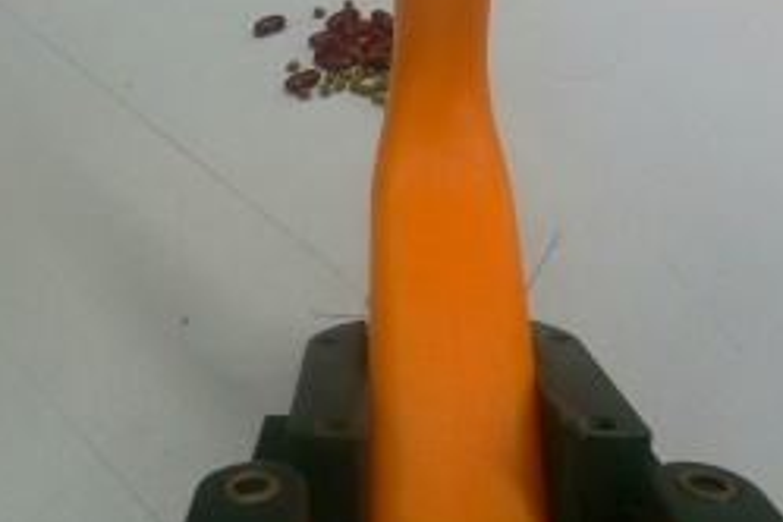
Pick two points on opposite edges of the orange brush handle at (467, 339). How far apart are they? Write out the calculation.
True size ≈ 2.2 cm
Edges: (372, 339), (529, 339)
Size in the image = 529 − 372 = 157 px
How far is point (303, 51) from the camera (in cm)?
28.6
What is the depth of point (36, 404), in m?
0.20
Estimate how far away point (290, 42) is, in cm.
28.9
